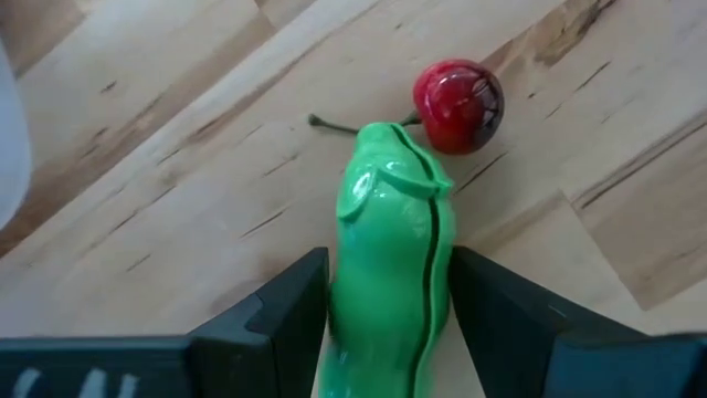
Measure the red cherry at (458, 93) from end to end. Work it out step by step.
Physical span ≈ 2.4 cm
Endpoints: (458, 59), (458, 154)
Span in pixels = 154 − 59 = 95 px
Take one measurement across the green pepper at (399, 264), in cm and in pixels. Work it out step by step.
Physical span ≈ 2.8 cm
Endpoints: (337, 258), (448, 270)
Span in pixels = √((448 − 337)² + (270 − 258)²) = 112 px
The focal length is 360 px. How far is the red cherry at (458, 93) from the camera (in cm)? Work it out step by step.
Distance = focal length × physical span / span in pixels = 360 × 2.4 / 95 = 9.1 cm
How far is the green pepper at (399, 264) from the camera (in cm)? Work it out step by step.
Distance = focal length × physical span / span in pixels = 360 × 2.8 / 112 = 9.0 cm
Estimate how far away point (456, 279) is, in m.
0.100
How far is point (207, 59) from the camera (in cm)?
11.6
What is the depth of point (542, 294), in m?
0.073
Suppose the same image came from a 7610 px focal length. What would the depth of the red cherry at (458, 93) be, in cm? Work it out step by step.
Distance = focal length × physical span / span in pixels = 7610 × 2.4 / 95 = 192.3 cm
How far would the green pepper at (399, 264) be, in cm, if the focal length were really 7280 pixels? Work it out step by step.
Distance = focal length × physical span / span in pixels = 7280 × 2.8 / 112 = 182.0 cm
